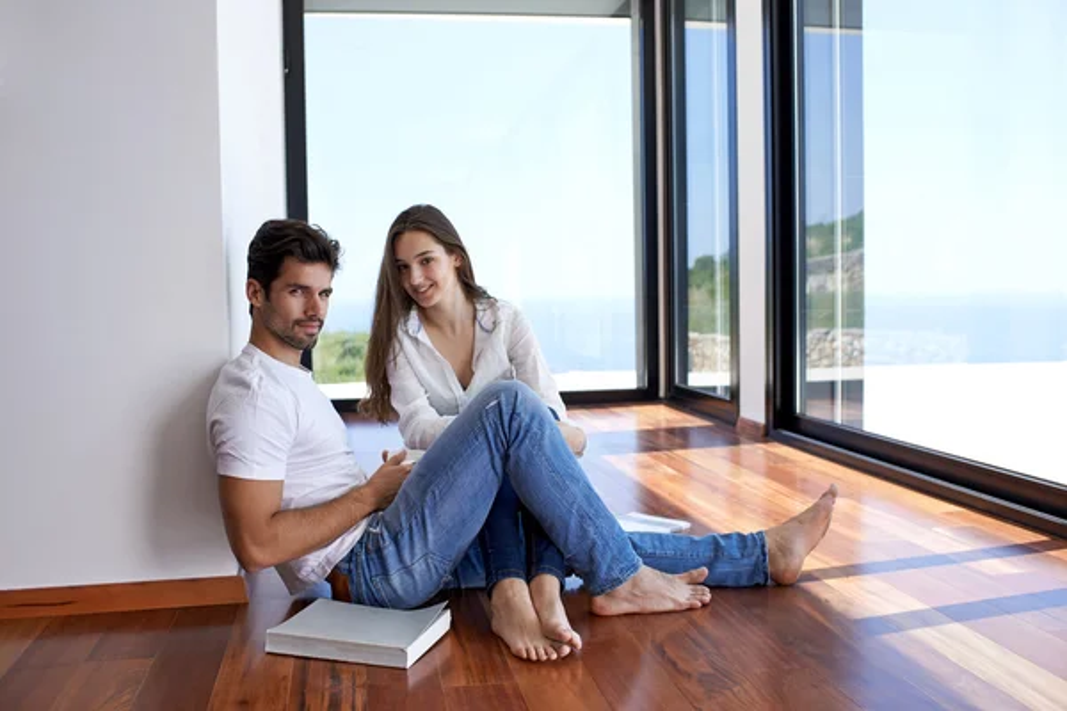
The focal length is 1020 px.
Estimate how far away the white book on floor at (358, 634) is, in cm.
177.7
